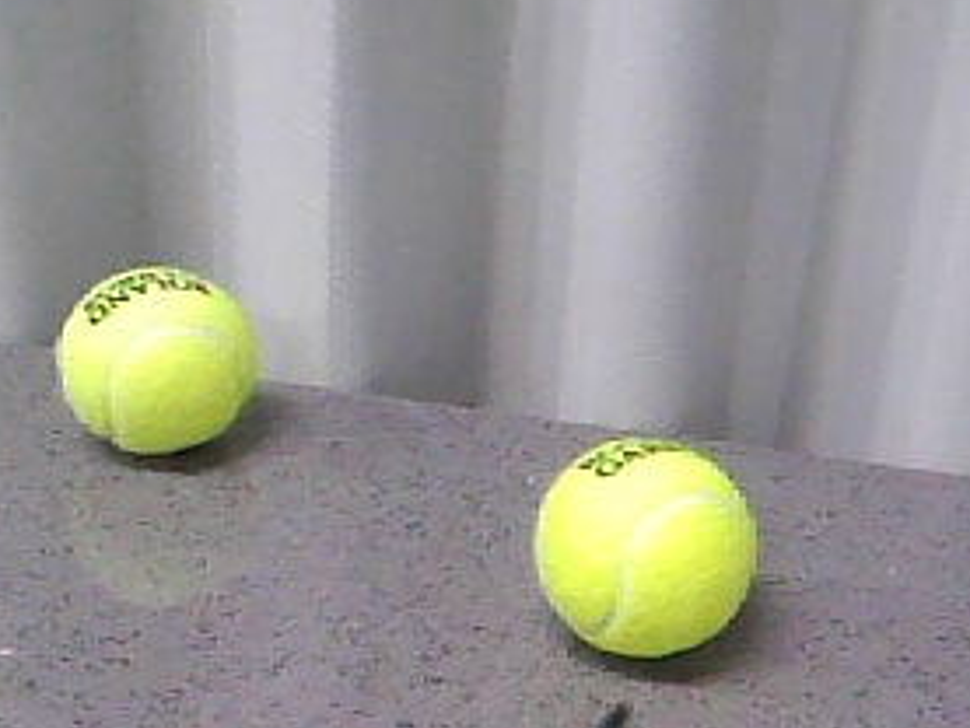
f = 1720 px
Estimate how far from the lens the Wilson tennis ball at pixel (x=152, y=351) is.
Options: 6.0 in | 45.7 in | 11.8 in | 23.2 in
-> 23.2 in
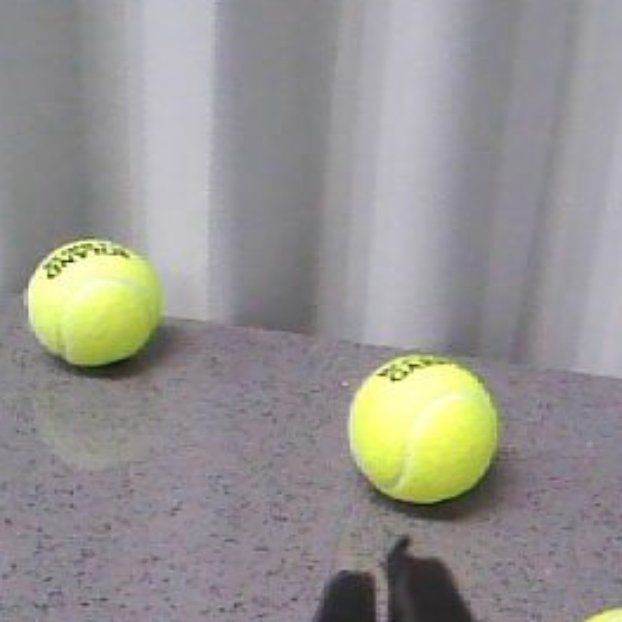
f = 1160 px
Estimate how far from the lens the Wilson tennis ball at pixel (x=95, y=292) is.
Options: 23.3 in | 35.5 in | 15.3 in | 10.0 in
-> 23.3 in
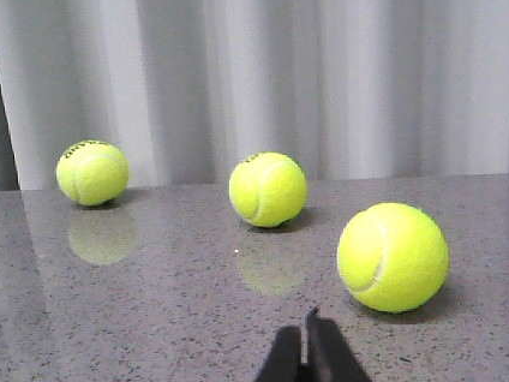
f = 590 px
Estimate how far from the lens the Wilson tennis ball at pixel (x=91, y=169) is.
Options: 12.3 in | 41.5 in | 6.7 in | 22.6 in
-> 22.6 in
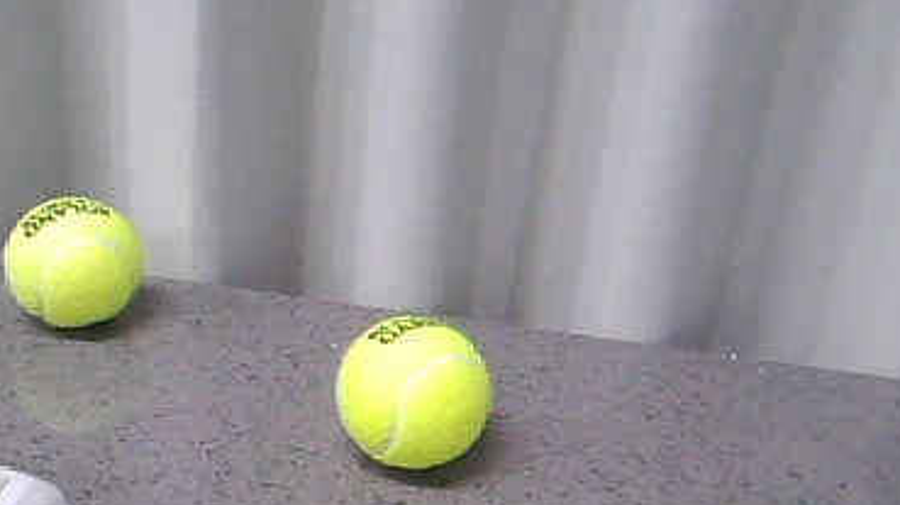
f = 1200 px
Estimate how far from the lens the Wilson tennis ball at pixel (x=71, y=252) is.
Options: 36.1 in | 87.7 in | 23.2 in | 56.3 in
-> 23.2 in
